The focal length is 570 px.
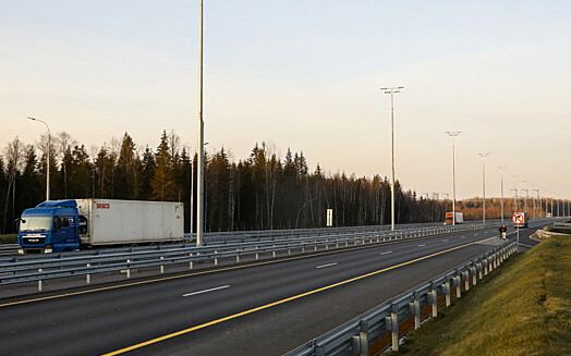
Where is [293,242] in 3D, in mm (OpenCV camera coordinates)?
(558, 4304, 38427)

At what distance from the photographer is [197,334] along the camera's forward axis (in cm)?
1207

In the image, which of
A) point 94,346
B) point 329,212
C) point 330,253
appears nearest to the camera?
point 94,346

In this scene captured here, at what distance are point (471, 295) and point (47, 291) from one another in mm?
13984

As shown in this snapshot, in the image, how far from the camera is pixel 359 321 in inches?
357

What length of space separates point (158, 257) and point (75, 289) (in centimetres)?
634

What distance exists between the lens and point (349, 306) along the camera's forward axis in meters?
15.8

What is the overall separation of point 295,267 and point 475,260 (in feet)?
29.2

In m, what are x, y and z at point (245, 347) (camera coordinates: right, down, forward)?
(-0.75, 3.22, 10.94)

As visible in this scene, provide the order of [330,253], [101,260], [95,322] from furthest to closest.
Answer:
[330,253] → [101,260] → [95,322]

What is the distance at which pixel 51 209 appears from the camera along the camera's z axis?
3027 centimetres

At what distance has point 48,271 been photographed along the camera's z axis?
19.6m

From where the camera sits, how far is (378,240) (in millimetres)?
55830

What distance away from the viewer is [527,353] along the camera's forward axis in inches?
315

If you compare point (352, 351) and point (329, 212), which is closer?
point (352, 351)

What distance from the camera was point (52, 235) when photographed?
29606 mm

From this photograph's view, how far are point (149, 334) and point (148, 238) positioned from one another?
2587 centimetres

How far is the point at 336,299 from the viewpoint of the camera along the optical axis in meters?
17.0

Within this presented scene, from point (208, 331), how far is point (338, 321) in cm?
310

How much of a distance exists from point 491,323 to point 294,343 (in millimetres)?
3957

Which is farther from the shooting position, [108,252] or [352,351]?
[108,252]

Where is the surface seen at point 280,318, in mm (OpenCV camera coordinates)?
(-115, 3424, 14040)
